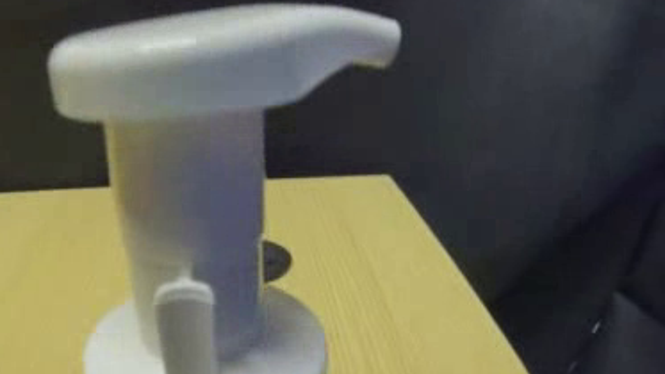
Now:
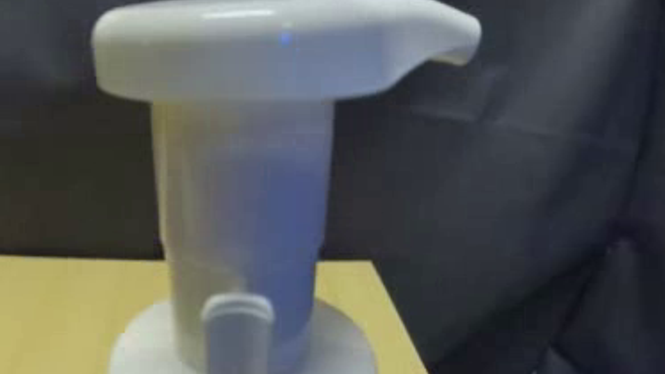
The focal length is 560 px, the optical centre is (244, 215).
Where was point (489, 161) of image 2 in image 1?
[527, 34]
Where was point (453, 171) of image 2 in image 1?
[485, 47]
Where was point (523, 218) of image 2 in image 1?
[576, 110]
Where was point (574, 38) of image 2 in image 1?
out of view
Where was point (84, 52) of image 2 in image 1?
out of view
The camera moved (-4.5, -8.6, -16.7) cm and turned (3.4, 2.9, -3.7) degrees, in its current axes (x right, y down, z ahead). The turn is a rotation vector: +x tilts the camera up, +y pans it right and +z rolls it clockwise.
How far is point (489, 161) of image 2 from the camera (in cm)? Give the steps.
Match in image 1: (527, 34)
Lens distortion: too large to triangulate
Estimated depth ≈ 71.3 cm
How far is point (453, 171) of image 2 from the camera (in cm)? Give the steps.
Match in image 1: (485, 47)
Lens distortion: too large to triangulate
Estimated depth ≈ 71.8 cm
